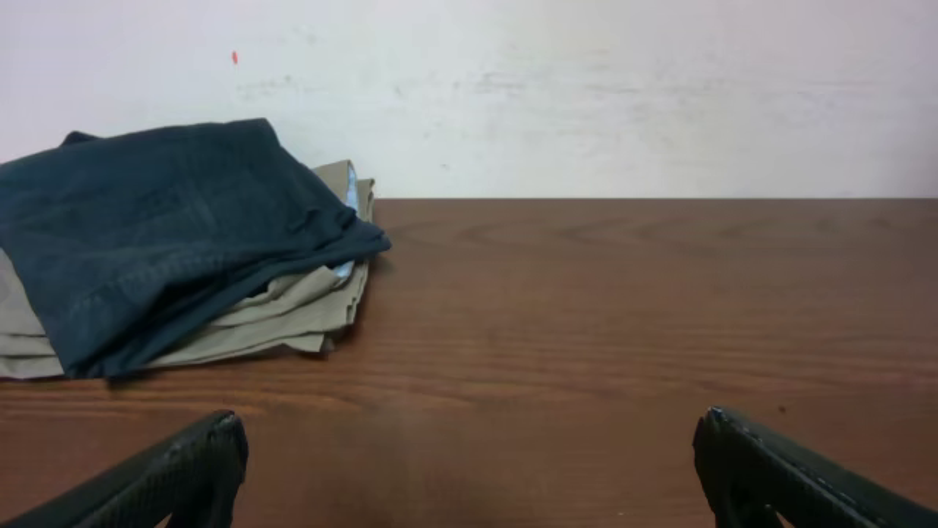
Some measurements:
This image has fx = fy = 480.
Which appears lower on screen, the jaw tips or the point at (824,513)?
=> The point at (824,513)
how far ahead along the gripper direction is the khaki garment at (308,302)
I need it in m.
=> 0.238 meters
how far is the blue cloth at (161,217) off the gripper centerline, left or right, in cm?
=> Left 26.5 centimeters
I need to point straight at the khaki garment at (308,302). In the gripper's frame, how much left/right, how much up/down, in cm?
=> Left 12.3 centimeters and down 11.1 centimeters
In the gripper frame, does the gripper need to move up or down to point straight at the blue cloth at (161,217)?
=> Down
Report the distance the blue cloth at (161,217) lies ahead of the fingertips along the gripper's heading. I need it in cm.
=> 30.7 centimeters
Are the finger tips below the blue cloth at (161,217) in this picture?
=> Yes
